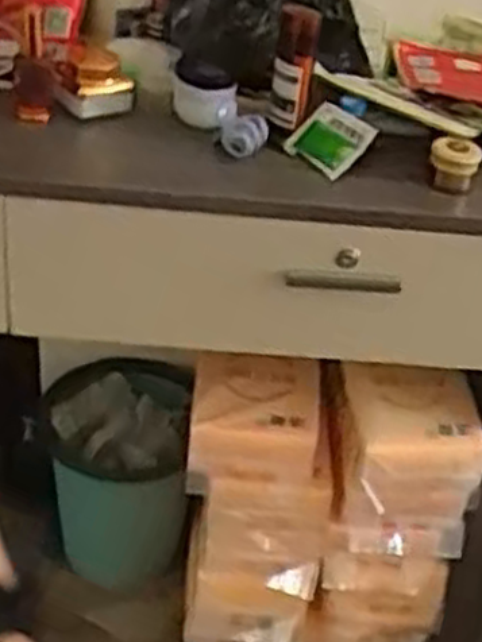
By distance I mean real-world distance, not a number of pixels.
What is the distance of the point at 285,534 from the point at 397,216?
52.6 centimetres

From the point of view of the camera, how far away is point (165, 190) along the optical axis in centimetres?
101.0

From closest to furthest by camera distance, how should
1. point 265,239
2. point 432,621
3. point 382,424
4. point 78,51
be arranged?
1. point 265,239
2. point 78,51
3. point 382,424
4. point 432,621

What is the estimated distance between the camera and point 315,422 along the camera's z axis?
1278 millimetres

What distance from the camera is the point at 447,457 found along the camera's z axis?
1.24m

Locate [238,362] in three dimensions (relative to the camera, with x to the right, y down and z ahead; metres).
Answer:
(-0.003, 0.054, 1.344)

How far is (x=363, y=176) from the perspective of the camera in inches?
41.31

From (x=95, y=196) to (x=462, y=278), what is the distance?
15.08 inches

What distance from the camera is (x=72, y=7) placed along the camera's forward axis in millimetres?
1120

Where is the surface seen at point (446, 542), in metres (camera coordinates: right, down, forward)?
(0.266, 0.288, 1.316)

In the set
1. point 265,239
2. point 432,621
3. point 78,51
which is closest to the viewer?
point 265,239

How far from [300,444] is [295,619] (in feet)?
0.84

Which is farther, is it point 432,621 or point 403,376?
point 432,621

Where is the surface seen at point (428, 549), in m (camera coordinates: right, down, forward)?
(0.245, 0.298, 1.325)

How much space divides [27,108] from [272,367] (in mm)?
464

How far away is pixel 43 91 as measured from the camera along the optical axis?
1070 millimetres

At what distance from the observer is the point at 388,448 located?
122.7 centimetres

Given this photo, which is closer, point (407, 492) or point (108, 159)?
point (108, 159)

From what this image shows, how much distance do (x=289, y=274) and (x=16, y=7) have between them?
0.45 meters

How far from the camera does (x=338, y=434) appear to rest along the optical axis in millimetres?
1254

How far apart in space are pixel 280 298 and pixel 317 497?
36.6cm

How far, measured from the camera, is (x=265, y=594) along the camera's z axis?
4.427 ft

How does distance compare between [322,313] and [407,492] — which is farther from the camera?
[407,492]
